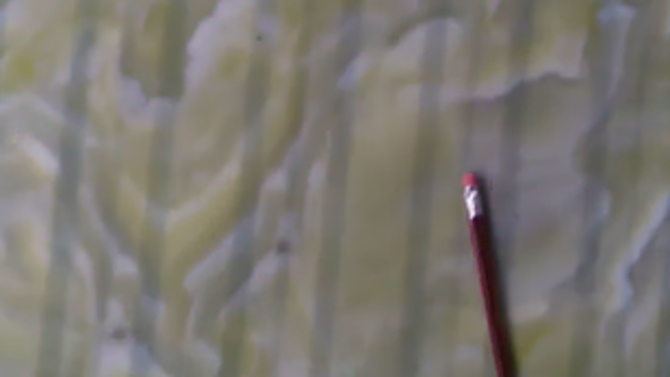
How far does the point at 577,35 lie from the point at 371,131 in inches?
4.13

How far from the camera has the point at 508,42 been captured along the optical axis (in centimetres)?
44.3

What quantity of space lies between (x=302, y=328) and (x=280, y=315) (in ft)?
0.037

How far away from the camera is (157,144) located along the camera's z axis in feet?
1.485

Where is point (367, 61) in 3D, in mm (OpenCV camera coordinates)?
(15, -58, 447)

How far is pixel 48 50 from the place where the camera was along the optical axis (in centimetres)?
45.6

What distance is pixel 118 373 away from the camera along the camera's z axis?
45.2 centimetres

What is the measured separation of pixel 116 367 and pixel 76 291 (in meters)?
0.038

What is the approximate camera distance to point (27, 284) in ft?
1.494

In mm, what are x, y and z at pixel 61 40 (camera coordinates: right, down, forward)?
(-121, -67, 456)

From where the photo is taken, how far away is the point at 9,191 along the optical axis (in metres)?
0.457

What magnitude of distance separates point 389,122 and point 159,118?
103mm

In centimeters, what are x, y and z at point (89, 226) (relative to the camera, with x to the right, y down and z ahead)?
(-10.7, 1.6, 45.4)

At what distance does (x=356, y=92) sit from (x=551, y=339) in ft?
0.471

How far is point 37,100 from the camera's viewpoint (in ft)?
1.497

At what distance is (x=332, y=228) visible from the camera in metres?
0.447

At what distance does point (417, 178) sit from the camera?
445mm

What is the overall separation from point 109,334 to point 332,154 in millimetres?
126
